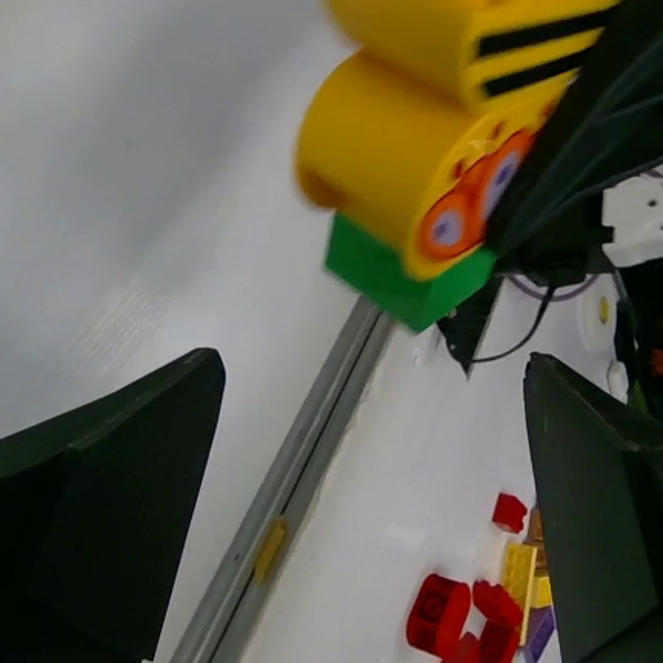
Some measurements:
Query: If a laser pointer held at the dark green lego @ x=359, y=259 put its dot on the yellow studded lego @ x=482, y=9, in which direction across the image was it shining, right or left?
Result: right
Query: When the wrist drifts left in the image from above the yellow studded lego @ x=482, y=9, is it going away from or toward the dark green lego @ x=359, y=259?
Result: toward
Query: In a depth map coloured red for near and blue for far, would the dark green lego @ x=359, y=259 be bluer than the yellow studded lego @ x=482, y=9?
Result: yes
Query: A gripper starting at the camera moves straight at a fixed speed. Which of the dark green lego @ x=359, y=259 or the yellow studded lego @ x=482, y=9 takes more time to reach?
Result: the dark green lego
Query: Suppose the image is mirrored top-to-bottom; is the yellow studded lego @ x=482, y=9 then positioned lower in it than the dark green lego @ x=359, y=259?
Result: yes
